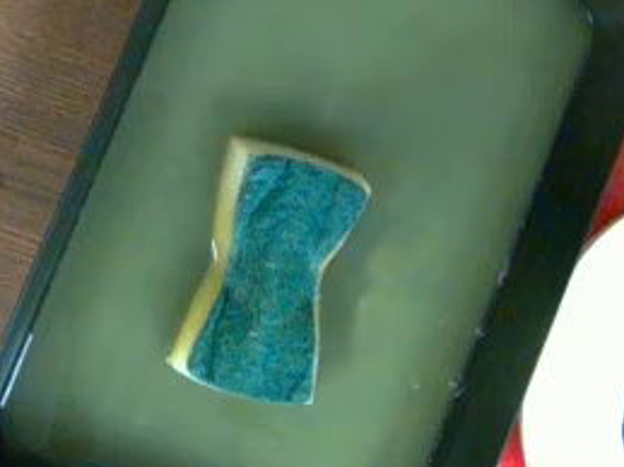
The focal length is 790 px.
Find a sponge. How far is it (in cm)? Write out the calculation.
Position in the image: (275, 278)
Edges: (236, 393), (304, 152)
Apparent size = √((304 − 236)² + (393 − 152)²) = 250 px
Actual size ≈ 9.1 cm
Distance = focal length × actual size ÷ apparent size = 790 × 9.1 ÷ 250 = 28.8 cm
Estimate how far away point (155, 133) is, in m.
0.309
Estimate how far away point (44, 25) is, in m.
0.308
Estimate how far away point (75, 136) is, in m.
0.310
